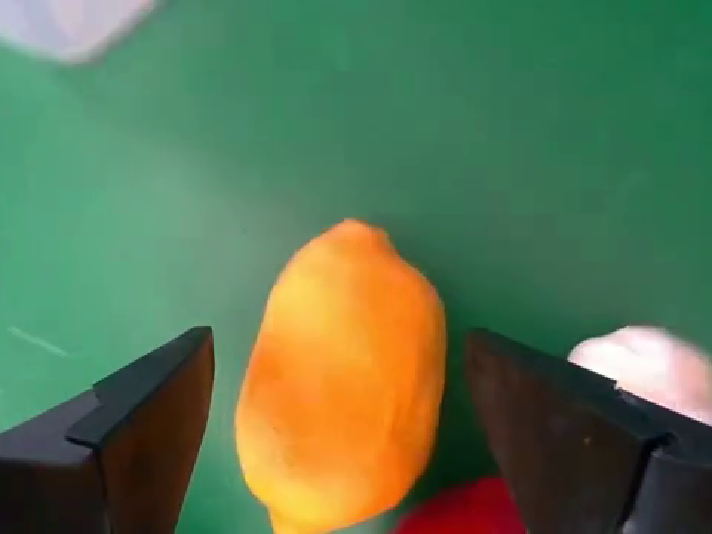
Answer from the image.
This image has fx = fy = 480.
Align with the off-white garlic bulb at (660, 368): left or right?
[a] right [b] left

[a]

